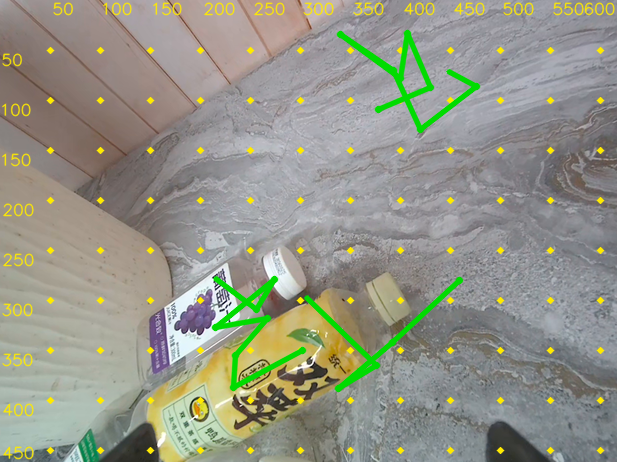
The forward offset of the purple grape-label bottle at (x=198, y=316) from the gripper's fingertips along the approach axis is 16.5 cm.
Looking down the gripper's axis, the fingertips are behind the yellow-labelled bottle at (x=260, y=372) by 9.6 cm.
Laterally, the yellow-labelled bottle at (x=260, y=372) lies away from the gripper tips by 3.6 cm to the left.
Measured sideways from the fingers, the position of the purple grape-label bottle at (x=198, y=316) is 9.9 cm to the left.
